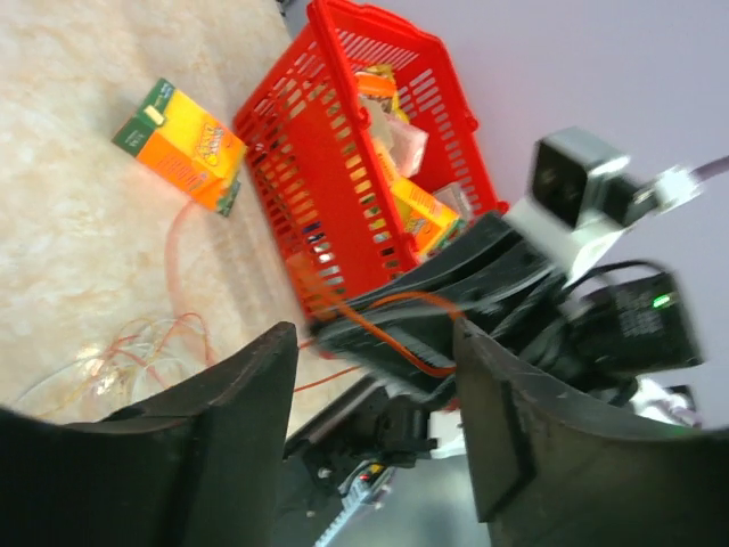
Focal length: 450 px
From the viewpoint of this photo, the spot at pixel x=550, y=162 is 23.4 centimetres away.
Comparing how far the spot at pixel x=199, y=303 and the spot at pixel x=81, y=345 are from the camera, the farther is the spot at pixel x=199, y=303.
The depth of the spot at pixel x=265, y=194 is 64.4 centimetres.
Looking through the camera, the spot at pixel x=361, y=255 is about 54.9 centimetres away.
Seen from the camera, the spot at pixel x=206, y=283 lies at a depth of 55.7 centimetres.
